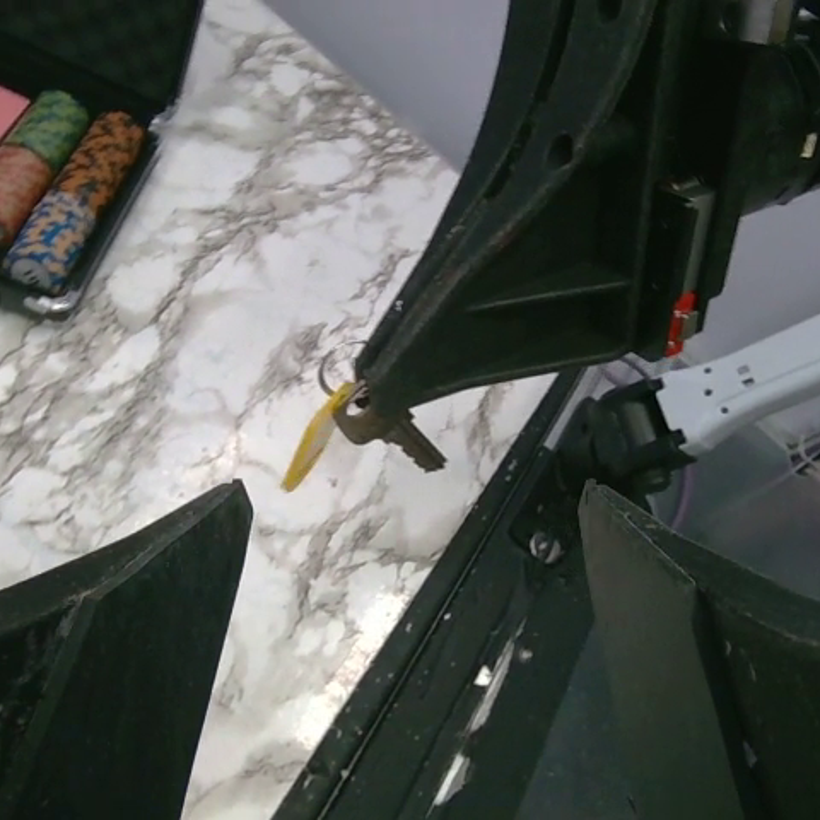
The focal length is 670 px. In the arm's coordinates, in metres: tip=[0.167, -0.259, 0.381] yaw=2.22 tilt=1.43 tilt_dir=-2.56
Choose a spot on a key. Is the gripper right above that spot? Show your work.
Key: pixel (356, 419)
Going straight down, the gripper lands at: (185, 708)
Gap right in the picture ≈ -0.006 m (measured in the arm's xy plane; from this camera angle, the point appears right of the landing spot)
Gap up in the picture ≈ 0.036 m
Picture right, in the arm's axes = (cos(yaw), sin(yaw)) = (cos(2.22), sin(2.22)) = (-0.605, 0.797)
Picture up, in the arm's axes = (-sin(yaw), cos(yaw)) = (-0.797, -0.605)
Move = gap right · picture right + gap up · picture up = -0.006 · (-0.605, 0.797) + 0.036 · (-0.797, -0.605) = (-0.025, -0.027) m
Goal = tip + move = (0.167, -0.259) + (-0.025, -0.027) = (0.142, -0.286) m
Length of the move = √((-0.025)² + (-0.027)²) = 0.037 m
Lined up (within 0.02 m)? 0.037 ≥ 0.02, so no
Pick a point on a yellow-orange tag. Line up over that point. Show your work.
Yellow-orange tag: pixel (318, 434)
Going straight down, the gripper lands at: (185, 708)
Gap right in the picture ≈ -0.012 m (measured in the arm's xy plane; from this camera angle, the point appears right of the landing spot)
Gap up in the picture ≈ 0.035 m
Picture right, in the arm's axes = (cos(yaw), sin(yaw)) = (cos(2.22), sin(2.22)) = (-0.605, 0.797)
Picture up, in the arm's axes = (-sin(yaw), cos(yaw)) = (-0.797, -0.605)
Move = gap right · picture right + gap up · picture up = -0.012 · (-0.605, 0.797) + 0.035 · (-0.797, -0.605) = (-0.021, -0.031) m
Goal = tip + move = (0.167, -0.259) + (-0.021, -0.031) = (0.146, -0.290) m
Length of the move = √((-0.021)² + (-0.031)²) = 0.037 m
Lined up to begin with (within 0.02 m)? 0.037 ≥ 0.02, so no
